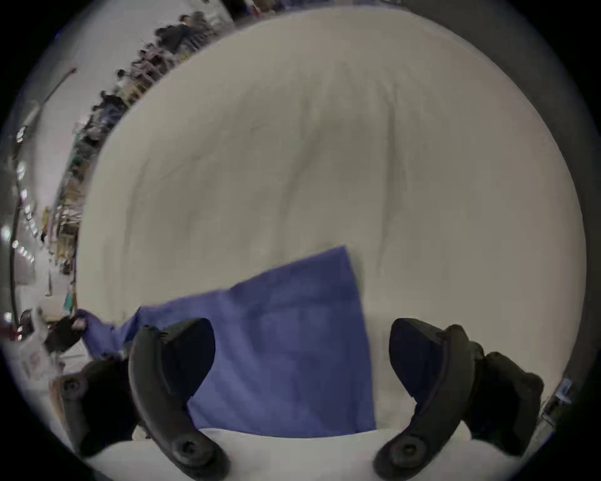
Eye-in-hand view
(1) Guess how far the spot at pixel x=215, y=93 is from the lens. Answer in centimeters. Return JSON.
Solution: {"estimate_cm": 51.7}
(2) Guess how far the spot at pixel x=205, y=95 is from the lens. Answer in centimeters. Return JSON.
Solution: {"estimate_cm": 52.4}
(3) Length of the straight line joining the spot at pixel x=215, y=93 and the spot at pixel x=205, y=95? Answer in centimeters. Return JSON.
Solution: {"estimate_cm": 5.8}
